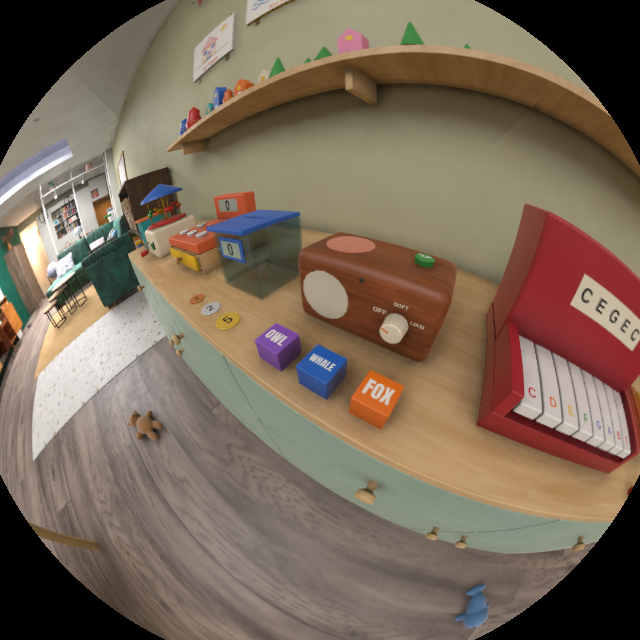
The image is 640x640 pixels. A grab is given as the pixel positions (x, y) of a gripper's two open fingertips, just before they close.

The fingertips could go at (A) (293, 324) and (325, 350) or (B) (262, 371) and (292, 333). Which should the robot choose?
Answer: B

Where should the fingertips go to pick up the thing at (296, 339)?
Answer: [[249, 361], [310, 342]]

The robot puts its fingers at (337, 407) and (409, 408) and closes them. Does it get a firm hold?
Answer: Yes

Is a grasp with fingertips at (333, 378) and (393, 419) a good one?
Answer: No

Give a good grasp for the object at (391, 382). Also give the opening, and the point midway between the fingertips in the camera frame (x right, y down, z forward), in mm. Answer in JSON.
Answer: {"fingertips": [[347, 390], [401, 417]], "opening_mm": 58, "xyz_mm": [51, 79, 186]}

